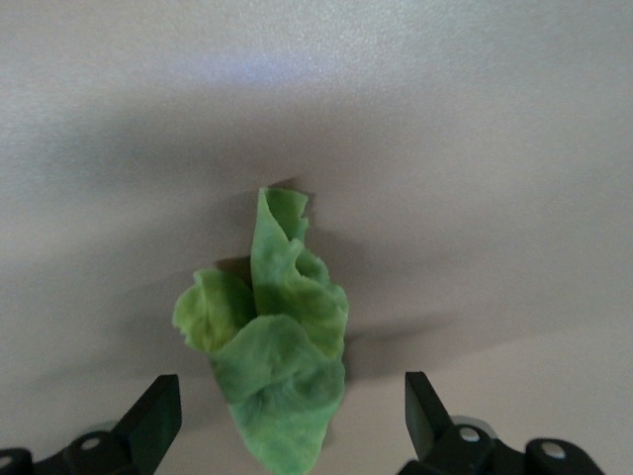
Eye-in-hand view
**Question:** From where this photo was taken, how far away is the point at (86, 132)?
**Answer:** 13 centimetres

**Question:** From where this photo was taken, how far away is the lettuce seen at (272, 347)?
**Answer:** 13 centimetres

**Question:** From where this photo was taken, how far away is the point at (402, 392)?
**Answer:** 18 centimetres

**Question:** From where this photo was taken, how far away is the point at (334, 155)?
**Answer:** 14 centimetres

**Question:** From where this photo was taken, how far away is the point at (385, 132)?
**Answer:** 14 centimetres

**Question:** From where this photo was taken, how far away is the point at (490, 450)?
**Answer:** 10 centimetres

